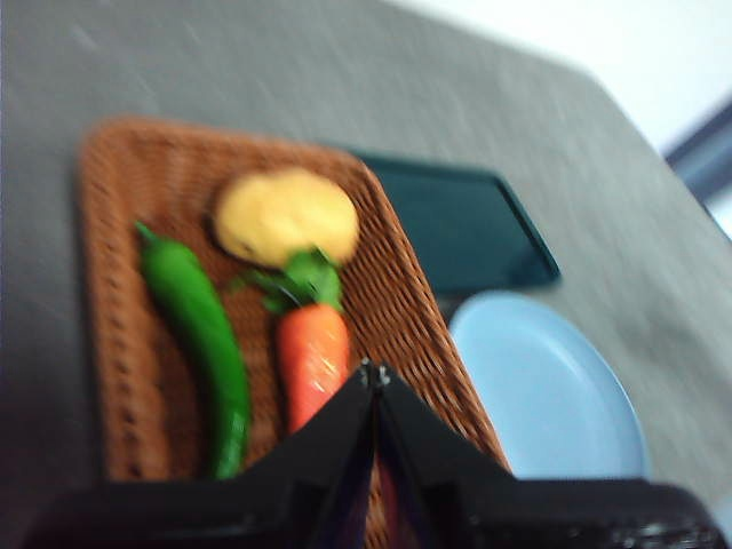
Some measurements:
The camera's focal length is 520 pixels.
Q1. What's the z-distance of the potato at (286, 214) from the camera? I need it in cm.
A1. It's 30.8 cm away.

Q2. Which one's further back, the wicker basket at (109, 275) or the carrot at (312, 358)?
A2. The carrot is farther.

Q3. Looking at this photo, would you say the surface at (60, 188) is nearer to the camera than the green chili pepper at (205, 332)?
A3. no

